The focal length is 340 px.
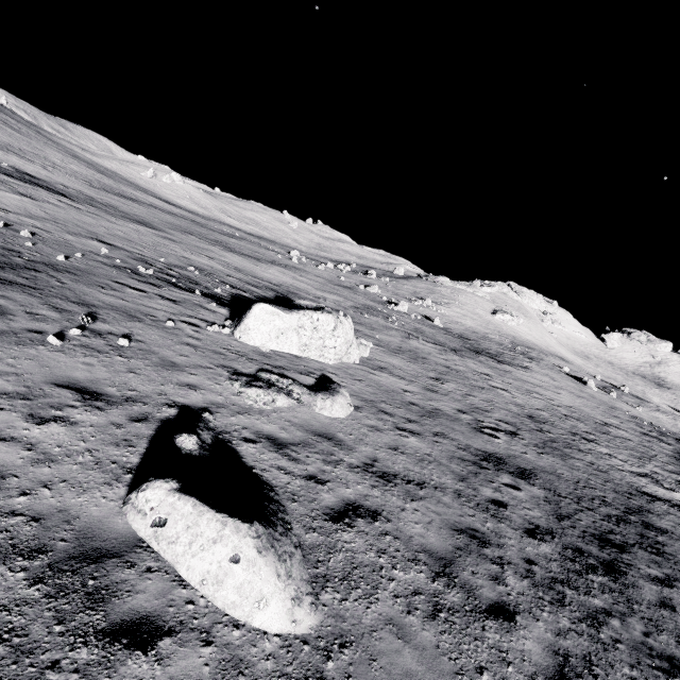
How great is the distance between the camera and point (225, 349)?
1223 cm

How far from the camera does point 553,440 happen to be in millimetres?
18297

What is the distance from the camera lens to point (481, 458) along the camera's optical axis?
12.5 metres

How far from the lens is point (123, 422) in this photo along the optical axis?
6.80 meters

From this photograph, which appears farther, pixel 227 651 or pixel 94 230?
pixel 94 230

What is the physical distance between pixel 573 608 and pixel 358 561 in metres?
4.81

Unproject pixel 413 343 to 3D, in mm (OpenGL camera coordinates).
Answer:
(6495, -327, -29906)

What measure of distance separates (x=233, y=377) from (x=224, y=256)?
25.7m

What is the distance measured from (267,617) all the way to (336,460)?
4288mm

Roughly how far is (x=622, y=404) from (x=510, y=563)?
53.7m

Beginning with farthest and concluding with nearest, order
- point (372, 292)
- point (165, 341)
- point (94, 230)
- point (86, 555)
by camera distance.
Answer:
point (372, 292), point (94, 230), point (165, 341), point (86, 555)

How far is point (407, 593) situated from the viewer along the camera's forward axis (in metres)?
5.64

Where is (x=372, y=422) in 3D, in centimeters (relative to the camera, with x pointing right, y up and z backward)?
(110, -280, -1158)

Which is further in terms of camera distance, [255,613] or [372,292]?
[372,292]

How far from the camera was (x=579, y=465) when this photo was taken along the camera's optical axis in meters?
16.1

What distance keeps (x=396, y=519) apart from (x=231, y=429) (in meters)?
4.21

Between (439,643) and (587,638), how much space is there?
11.4 ft

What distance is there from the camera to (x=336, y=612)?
487cm

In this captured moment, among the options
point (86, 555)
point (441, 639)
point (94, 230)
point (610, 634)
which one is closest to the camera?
point (86, 555)

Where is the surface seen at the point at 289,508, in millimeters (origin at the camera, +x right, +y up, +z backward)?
(-951, -3173, -6406)

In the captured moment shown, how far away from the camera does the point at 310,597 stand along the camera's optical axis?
4.89m

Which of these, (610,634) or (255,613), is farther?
(610,634)

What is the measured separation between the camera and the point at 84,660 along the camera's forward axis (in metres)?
3.42
